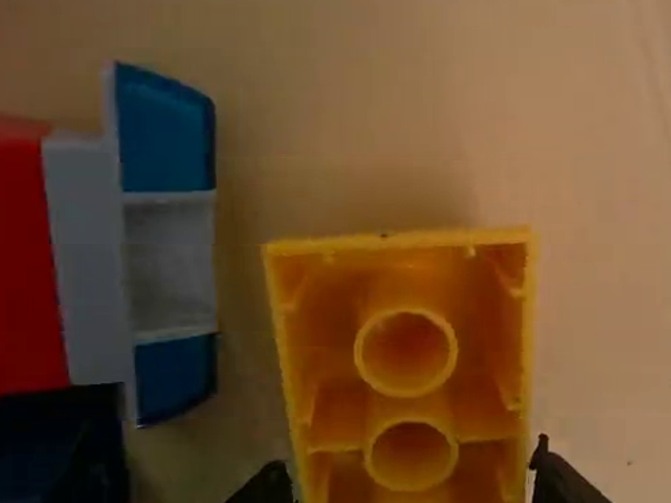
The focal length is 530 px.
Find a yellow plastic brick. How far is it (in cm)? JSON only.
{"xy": [412, 419], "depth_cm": 7.5}
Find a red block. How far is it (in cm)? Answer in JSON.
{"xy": [11, 266], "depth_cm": 6.5}
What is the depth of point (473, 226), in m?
0.089
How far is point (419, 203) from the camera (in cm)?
8.7
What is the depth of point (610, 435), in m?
0.105
